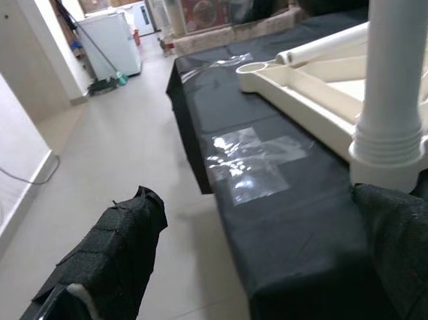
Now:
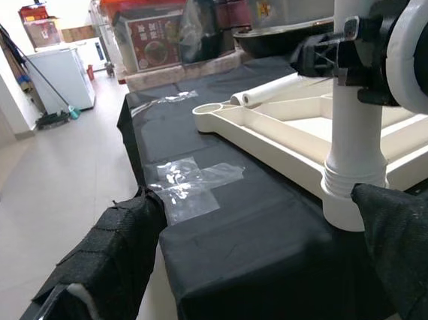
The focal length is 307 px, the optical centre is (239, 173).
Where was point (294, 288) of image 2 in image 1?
[382, 289]
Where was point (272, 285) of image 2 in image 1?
[357, 285]
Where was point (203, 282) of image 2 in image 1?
[278, 276]
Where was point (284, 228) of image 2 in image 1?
hidden
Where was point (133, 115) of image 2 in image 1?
[184, 81]
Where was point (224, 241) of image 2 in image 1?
[298, 228]
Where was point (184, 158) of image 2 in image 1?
[243, 129]
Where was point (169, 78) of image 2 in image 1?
[218, 41]
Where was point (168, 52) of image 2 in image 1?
[217, 12]
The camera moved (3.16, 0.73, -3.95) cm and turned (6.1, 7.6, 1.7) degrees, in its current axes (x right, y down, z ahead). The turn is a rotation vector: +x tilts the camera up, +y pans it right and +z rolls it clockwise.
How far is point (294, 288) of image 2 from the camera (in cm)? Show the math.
Same point in image 1: (382, 289)
Lens distortion: small
Corrected for the turn = (382, 289) rotated by (-6.1, -7.6, -1.7) degrees = (344, 317)
Shift in x = 344 - 294 = 50 px
Pixels from centre = 344 - 239 = 105 px
Depth = (focal length * move right - pixels from centre * move ahead) / shift = (307 * 3.16 - 105 * (-3.95)) / 50 = (970.12 - (-414.75)) / 50 = 1384.87 / 50 = 27.7 cm
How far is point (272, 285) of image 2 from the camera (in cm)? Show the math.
Same point in image 1: (357, 285)
Lens distortion: small
Corrected for the turn = (357, 285) rotated by (-6.1, -7.6, -1.7) degrees = (320, 315)
Shift in x = 320 - 272 = 48 px
Pixels from centre = 320 - 239 = 81 px
Depth = (focal length * move right - pixels from centre * move ahead) / shift = (307 * 3.16 - 81 * (-3.95)) / 48 = (970.12 - (-319.95)) / 48 = 1290.07 / 48 = 26.9 cm
